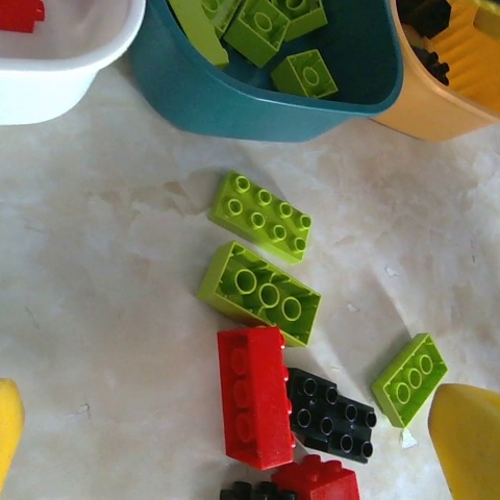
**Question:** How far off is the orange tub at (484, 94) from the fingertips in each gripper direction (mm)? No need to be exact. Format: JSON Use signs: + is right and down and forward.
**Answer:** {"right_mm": 226, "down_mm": -42, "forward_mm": 312}

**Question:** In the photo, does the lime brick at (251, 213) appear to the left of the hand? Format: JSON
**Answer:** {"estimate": false}

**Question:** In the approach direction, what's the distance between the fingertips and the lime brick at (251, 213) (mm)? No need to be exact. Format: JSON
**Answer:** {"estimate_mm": 153}

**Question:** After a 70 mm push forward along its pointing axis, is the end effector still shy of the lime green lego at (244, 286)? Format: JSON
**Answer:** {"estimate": true}

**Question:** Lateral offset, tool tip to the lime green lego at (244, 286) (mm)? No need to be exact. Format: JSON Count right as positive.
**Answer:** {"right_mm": 10}

